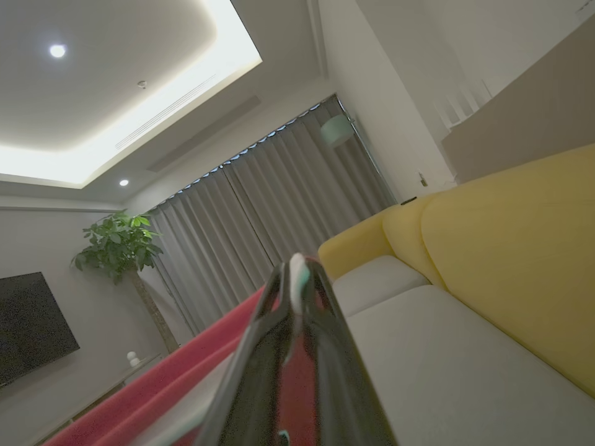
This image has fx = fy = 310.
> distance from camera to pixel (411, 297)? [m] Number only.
1.24
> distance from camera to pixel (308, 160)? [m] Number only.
3.54
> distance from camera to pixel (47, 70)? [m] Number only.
2.10
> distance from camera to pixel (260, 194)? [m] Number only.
3.62
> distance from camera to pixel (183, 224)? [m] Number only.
3.78
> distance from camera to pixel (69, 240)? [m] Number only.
2.91
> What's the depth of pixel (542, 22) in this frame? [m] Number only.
0.96
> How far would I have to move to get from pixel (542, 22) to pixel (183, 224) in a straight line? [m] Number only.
3.61
